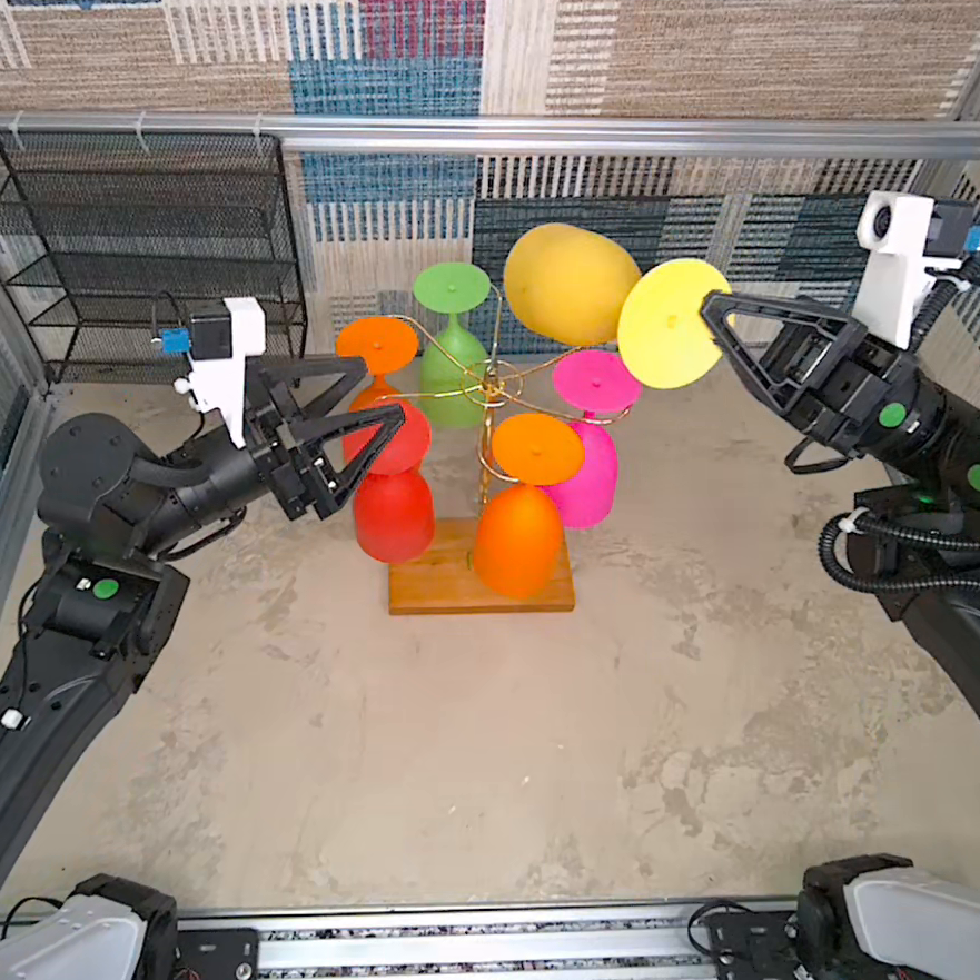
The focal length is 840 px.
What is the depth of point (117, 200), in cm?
105.1
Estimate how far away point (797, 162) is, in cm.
104.1
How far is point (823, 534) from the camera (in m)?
0.549
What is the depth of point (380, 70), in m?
0.939
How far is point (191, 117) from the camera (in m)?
0.965
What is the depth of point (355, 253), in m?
1.143
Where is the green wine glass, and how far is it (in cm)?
(452, 393), 77.1 cm
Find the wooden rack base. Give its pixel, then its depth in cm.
(432, 583), 99.4 cm
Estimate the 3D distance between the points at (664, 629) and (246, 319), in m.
0.657
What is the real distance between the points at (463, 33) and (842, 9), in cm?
40.1
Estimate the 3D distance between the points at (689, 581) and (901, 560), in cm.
48.5
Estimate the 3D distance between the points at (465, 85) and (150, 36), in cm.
34.4
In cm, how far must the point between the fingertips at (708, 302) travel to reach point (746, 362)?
4.2
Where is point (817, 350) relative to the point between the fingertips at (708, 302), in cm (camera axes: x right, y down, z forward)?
6.4, 2.8, 0.1
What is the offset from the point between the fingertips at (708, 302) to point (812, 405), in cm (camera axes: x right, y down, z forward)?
5.6, 6.1, -1.0
